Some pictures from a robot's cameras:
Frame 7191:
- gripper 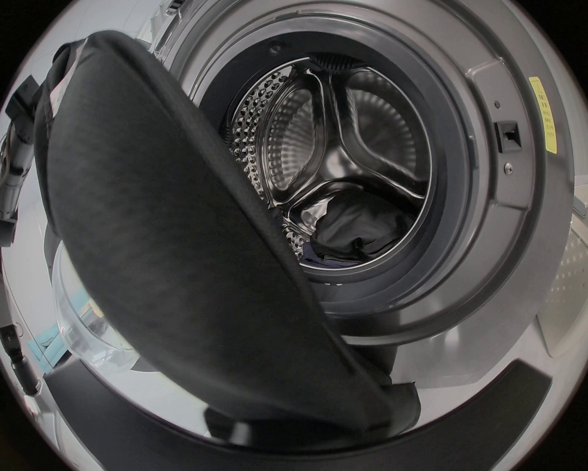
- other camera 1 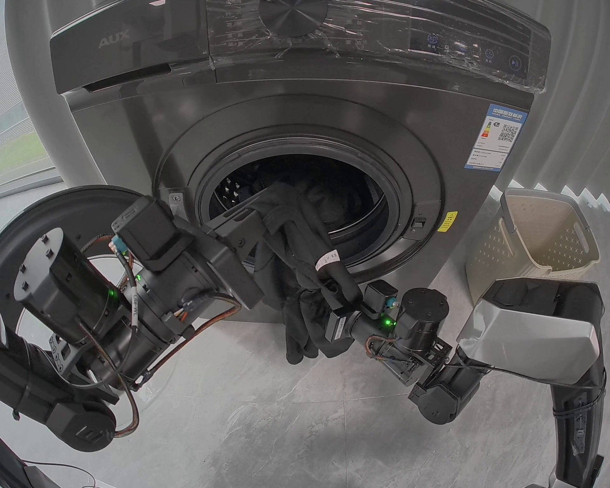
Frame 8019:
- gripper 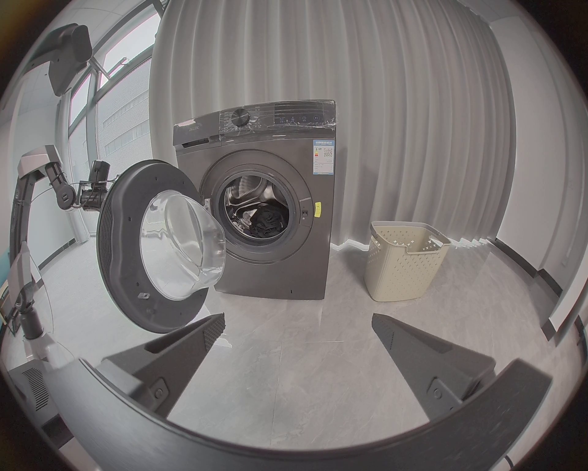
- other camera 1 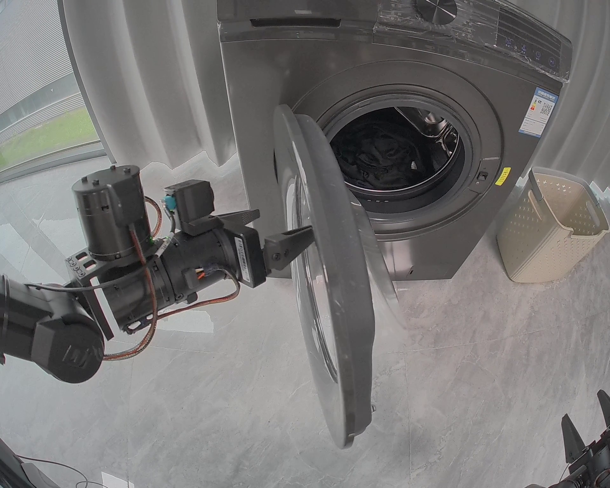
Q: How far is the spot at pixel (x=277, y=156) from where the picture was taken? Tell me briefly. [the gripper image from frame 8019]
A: The depth of the spot at pixel (x=277, y=156) is 48.3 cm.
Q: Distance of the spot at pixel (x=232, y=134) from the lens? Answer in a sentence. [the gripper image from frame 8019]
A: The camera is separated from the spot at pixel (x=232, y=134) by 44.6 cm.
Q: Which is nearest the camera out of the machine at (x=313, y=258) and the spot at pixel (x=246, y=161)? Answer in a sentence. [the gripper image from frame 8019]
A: Measured from the camera, the closer of the machine at (x=313, y=258) and the spot at pixel (x=246, y=161) is the spot at pixel (x=246, y=161).
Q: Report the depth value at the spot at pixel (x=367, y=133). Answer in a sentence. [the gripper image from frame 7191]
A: The camera depth at the spot at pixel (x=367, y=133) is 31.0 cm.
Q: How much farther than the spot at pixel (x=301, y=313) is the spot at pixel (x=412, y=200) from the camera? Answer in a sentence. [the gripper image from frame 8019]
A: Depth-wise, the spot at pixel (x=412, y=200) exceeds the spot at pixel (x=301, y=313) by 32.4 cm.
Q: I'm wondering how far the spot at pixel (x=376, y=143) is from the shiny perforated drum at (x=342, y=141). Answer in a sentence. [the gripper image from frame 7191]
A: The direct distance between the shiny perforated drum at (x=342, y=141) and the spot at pixel (x=376, y=143) works out to 8.0 cm.
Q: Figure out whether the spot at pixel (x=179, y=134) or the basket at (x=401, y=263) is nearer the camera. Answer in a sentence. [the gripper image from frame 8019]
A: Comparing the basket at (x=401, y=263) with the spot at pixel (x=179, y=134), the nearer to the camera is the spot at pixel (x=179, y=134).
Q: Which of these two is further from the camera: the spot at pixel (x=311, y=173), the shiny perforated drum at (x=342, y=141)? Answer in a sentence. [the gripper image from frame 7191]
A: Depth comparison of the spot at pixel (x=311, y=173) and the shiny perforated drum at (x=342, y=141): the farther is the spot at pixel (x=311, y=173).
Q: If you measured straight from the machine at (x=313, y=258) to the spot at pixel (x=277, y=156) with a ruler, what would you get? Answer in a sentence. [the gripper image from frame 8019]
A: The direct distance between the machine at (x=313, y=258) and the spot at pixel (x=277, y=156) works out to 40.7 cm.
